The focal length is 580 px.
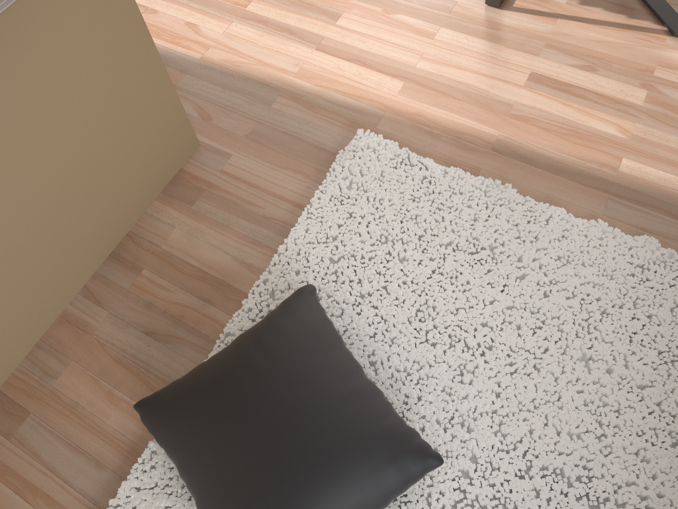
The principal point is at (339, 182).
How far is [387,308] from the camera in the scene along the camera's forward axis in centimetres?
174

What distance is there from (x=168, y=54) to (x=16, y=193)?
1112mm

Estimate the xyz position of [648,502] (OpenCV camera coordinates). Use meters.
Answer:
(0.76, 0.78, 1.42)

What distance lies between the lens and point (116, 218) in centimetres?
192

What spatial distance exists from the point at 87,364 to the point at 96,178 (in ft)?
1.83

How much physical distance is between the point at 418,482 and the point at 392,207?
0.82m

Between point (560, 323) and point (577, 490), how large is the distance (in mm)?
432

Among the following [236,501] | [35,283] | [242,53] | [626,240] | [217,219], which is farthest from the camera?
[242,53]

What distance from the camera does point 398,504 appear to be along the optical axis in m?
1.46

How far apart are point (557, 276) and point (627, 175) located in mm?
493

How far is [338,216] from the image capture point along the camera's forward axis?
6.33 feet

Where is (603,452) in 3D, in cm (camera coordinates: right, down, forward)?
(68, 69, 149)

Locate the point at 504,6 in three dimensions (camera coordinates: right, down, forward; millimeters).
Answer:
(705, -748, 2477)

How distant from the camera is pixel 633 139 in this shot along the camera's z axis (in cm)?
205

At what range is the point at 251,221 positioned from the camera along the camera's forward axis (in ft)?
6.52

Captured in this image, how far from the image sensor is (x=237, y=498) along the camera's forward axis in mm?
1364

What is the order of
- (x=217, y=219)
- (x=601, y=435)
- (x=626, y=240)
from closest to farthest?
(x=601, y=435) < (x=626, y=240) < (x=217, y=219)

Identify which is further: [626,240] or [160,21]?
[160,21]

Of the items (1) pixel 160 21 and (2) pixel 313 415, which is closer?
(2) pixel 313 415

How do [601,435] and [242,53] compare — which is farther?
[242,53]

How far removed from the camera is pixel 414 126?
2160 millimetres

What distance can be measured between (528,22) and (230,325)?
5.55 ft

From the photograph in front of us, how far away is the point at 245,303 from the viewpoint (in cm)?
179
